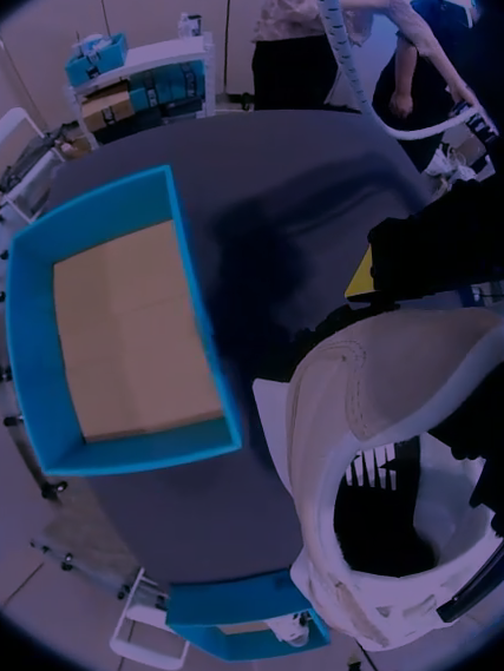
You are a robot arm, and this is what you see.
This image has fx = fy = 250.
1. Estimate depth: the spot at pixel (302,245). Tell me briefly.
Roughly 16.6 in.
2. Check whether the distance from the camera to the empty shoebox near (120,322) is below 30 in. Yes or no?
Yes
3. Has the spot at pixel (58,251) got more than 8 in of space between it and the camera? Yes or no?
Yes
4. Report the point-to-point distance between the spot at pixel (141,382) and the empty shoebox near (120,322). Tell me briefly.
About 4.2 in.
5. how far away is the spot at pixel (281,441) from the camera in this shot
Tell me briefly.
Approximately 4.5 in.
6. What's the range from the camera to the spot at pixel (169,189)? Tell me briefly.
Looks like 10.5 in.
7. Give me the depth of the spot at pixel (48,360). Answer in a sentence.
I'd estimate 12.5 in.
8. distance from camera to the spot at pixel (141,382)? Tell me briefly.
Somewhere near 14.7 in.
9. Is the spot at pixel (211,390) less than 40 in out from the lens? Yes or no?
Yes
